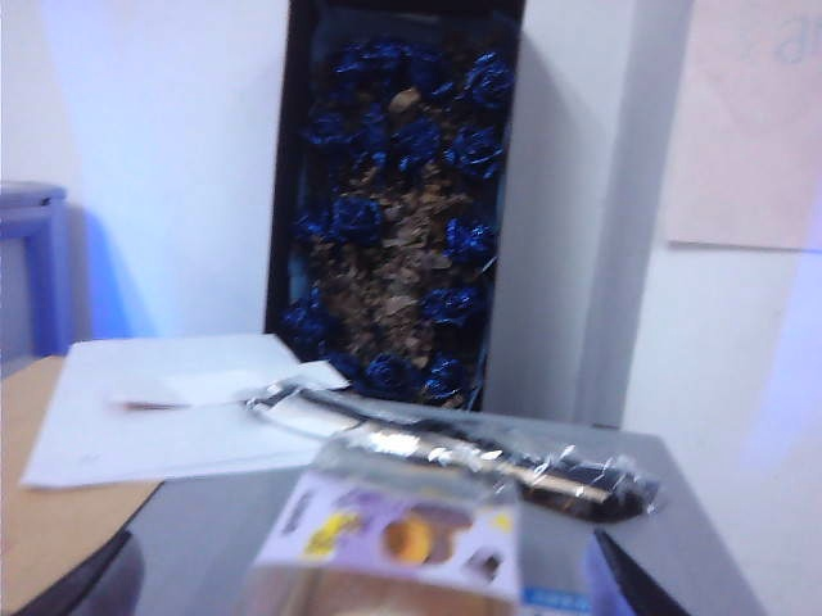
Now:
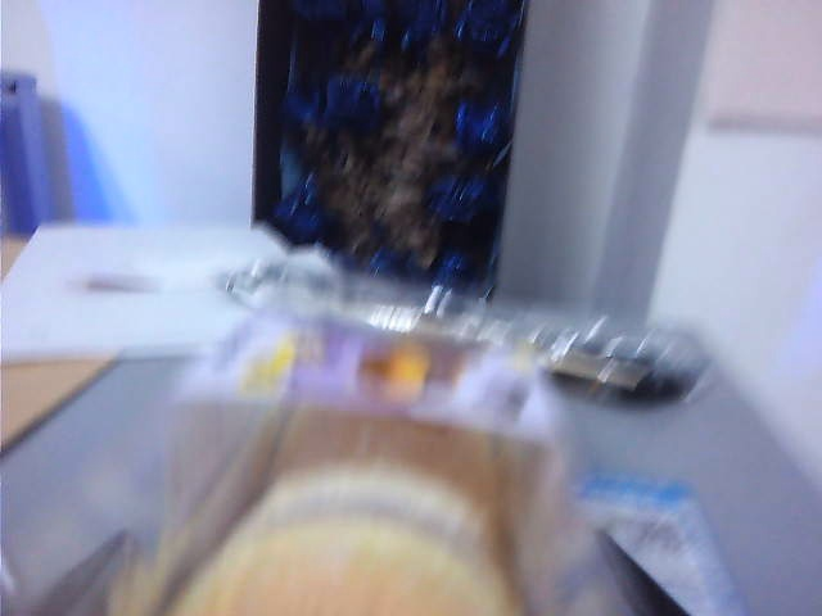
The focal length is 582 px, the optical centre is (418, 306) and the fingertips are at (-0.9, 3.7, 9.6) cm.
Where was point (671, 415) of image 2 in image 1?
[634, 527]
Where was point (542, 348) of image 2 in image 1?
[525, 469]
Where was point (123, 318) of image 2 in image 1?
[161, 441]
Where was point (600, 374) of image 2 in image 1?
[573, 489]
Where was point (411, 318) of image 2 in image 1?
[416, 445]
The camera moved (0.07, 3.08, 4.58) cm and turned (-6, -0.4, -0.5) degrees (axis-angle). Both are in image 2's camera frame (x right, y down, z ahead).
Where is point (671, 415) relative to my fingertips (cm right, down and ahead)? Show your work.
Same point in image 1: (634, 527)
Lens distortion: small
Without the rotation = (634, 527) rotated by (6, 0.4, 0.5) degrees = (630, 462)
Parallax in y = 462 − 415 = 47 px
Pixels from centre = 462 − 306 = 156 px
Depth = (focal length × move down − pixels from centre × move ahead) ÷ parallax = (582 × 3.08 − 156 × 4.58) ÷ 47 = (1792.56 − 714.48) ÷ 47 = 1078.08 ÷ 47 = 22.9 cm
Right of the camera = (x − centre x) × depth ÷ focal length = (671 − 418) × 22.9 ÷ 582 = 10.0 cm
Down from the camera = (y − centre y) × depth ÷ focal length = (415 − 306) × 22.9 ÷ 582 = 4.3 cm
From the fingertips = (right, down, depth) − fingertips = (10.0, 4.3, 22.9) − (-0.9, 3.7, 9.6) = (10.9, 0.6, 13.3) cm
Between the fingers? no
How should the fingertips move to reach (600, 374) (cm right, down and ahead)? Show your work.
Same point in image 1: (573, 489)
Lens distortion: small
Without the rotation = (573, 489) rotated by (6, 0.4, 0.5) degrees = (572, 426)
Parallax in y = 426 − 374 = 52 px
Pixels from centre = 426 − 306 = 120 px
Depth = (focal length × move down − pixels from centre × move ahead) ÷ parallax = (582 × 3.08 − 120 × 4.58) ÷ 52 = (1792.56 − 549.6) ÷ 52 = 1242.96 ÷ 52 = 23.9 cm
Right of the camera = (x − centre x) × depth ÷ focal length = (600 − 418) × 23.9 ÷ 582 = 7.5 cm
Down from the camera = (y − centre y) × depth ÷ focal length = (374 − 306) × 23.9 ÷ 582 = 2.8 cm
From the fingertips = (right, down, depth) − fingertips = (7.5, 2.8, 23.9) − (-0.9, 3.7, 9.6) = (8.4, -0.9, 14.3) cm
Between the fingers? no
